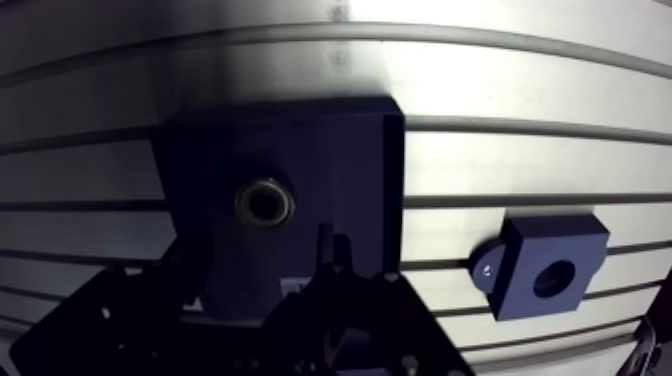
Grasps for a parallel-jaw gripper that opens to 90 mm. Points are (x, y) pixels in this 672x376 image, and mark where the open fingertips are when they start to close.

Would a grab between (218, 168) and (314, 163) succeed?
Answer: No

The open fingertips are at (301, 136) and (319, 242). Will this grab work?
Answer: No

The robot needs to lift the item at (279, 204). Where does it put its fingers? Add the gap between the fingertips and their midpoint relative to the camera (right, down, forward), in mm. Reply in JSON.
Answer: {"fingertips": [[222, 180], [312, 211]], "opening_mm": 55, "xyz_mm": [-37, -1, 216]}

